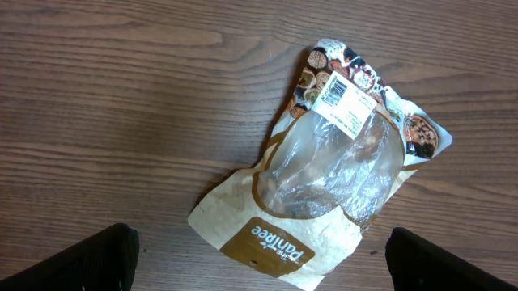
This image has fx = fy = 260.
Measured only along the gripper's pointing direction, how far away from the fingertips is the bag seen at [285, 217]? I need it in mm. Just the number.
102
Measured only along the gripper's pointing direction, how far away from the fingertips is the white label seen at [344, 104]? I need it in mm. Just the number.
139
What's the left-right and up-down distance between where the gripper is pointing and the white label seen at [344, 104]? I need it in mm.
69 to the right, 8 up
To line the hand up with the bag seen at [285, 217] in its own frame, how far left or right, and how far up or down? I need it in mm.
21 to the right, 78 down
